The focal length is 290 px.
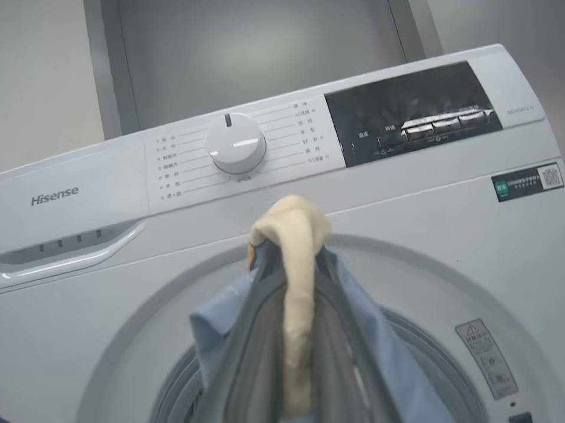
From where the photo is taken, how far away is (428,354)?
0.831ft

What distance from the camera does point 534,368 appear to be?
0.238 m

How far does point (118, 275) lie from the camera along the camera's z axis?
29.1 centimetres

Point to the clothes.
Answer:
(376,341)

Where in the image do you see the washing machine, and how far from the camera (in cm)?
(459, 235), 24.5 cm

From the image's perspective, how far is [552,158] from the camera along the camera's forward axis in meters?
0.243

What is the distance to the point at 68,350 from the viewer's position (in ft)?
0.934

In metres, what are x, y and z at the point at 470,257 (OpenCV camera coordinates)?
(0.165, 0.040, 0.242)

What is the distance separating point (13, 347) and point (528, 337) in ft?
1.592

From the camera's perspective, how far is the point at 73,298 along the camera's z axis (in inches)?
11.59

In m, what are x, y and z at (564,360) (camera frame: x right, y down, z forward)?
(0.244, 0.130, 0.226)

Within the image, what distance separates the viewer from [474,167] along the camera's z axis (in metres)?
0.253

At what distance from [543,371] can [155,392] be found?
1.178 ft

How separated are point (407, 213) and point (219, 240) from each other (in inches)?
6.89

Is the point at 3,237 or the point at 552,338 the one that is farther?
the point at 3,237

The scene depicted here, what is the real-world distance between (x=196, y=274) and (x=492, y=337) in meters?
0.279

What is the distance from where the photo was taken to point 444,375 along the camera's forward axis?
24.9 cm
